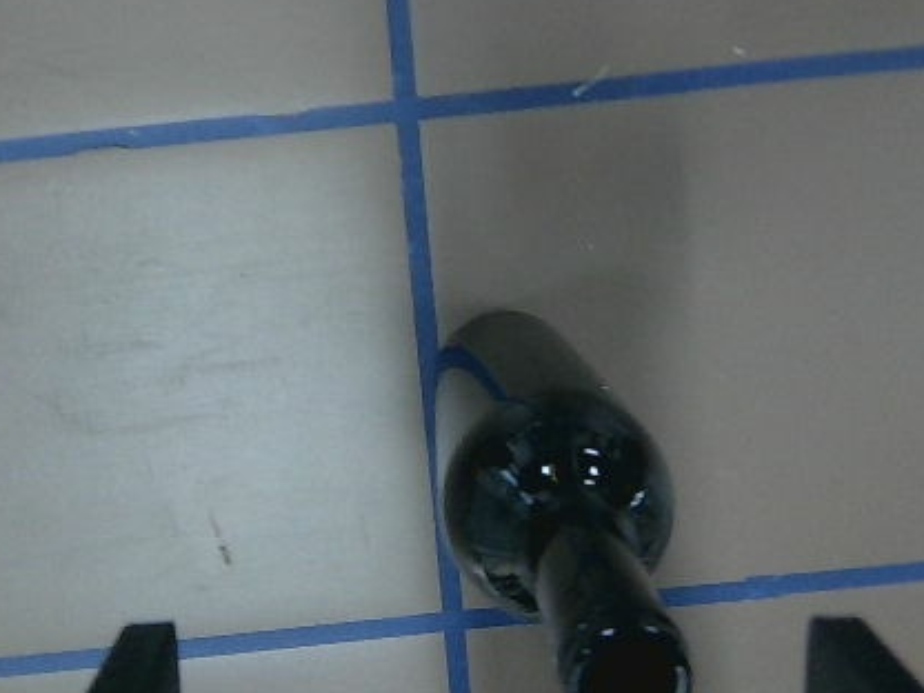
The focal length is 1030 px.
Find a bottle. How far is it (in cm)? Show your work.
Location: (556, 480)
Opposite edges: (484, 587), (658, 452)
Size in pixels = √((658 - 484)² + (587 - 452)²) = 220 px
Actual size ≈ 6.3 cm
Depth = focal length × actual size / size in pixels = 1030 × 6.3 / 220 = 29.5 cm
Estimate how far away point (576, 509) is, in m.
0.272
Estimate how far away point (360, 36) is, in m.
0.401
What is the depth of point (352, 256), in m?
0.419
